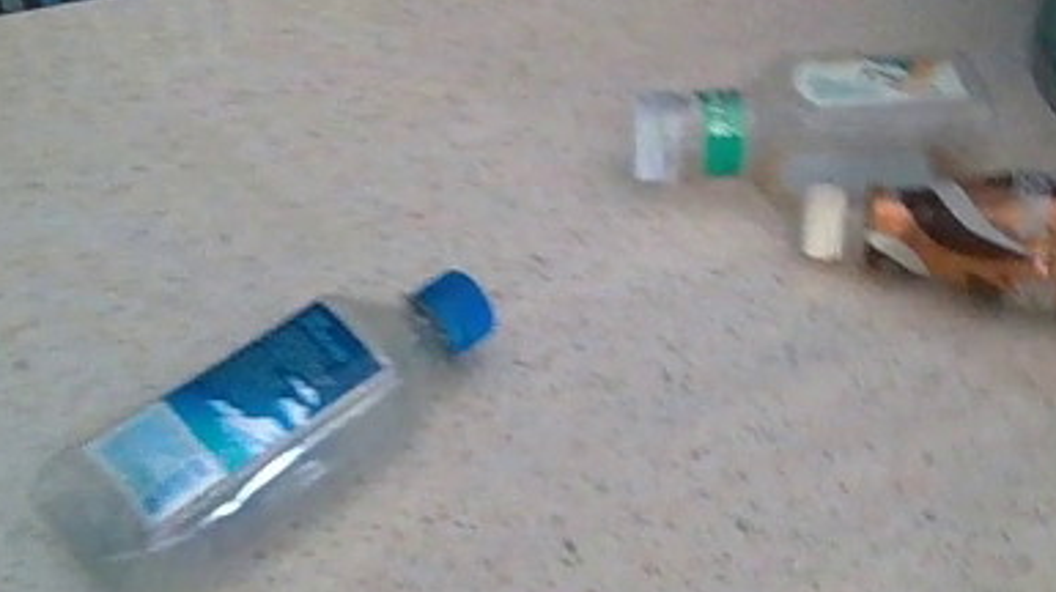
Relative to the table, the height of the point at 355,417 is 0.043 m.
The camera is 0.355 m above the table.
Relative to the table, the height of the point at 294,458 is 0.043 m.
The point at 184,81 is 0.000 m above the table.
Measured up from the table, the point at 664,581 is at 0.000 m.
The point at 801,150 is 0.038 m above the table.
